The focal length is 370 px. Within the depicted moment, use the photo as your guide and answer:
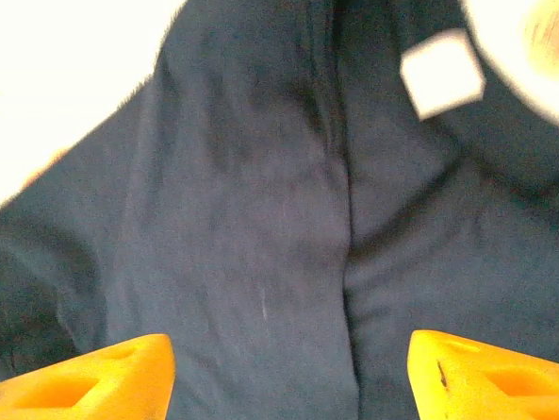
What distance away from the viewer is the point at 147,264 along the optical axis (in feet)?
0.834

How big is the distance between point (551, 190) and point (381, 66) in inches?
3.49

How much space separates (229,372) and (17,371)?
0.826 ft

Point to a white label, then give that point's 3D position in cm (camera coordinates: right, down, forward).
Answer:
[441, 73], at (7.1, -6.0, 15.8)

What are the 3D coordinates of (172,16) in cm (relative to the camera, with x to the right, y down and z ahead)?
(-6.5, -11.8, 22.3)

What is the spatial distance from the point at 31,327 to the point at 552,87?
39.8cm

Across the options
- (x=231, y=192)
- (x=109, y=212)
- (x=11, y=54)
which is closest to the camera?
(x=231, y=192)

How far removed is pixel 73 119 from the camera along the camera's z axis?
0.276 meters

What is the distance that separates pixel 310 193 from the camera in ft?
0.631

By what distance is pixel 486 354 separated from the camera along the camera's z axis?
0.074 m

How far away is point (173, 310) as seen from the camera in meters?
0.246

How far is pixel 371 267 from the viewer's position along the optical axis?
0.592 feet

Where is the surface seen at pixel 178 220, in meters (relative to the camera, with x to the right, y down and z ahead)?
(-0.065, 0.007, 0.237)

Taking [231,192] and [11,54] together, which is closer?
[231,192]

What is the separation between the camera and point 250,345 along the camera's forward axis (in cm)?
21.0

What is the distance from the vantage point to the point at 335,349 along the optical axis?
0.194 meters

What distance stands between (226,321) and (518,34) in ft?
0.667

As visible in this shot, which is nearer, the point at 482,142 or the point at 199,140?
the point at 482,142
